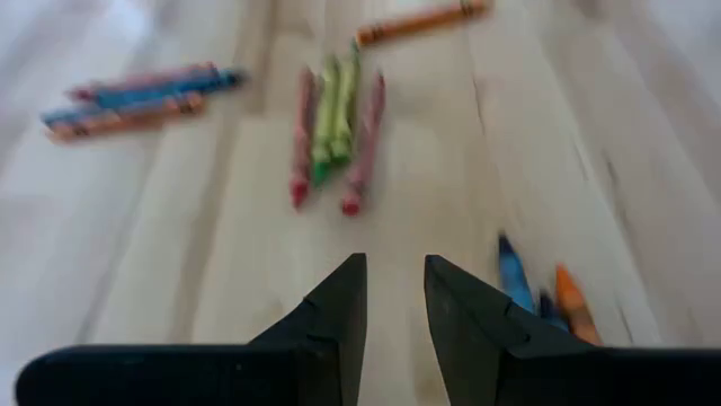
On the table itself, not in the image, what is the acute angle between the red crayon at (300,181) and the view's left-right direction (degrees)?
About 88 deg.
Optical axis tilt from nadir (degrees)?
About 32 deg.
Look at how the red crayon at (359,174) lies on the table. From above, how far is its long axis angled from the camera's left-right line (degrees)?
About 78 deg.
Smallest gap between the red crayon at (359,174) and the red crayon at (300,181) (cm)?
About 1.8 cm.
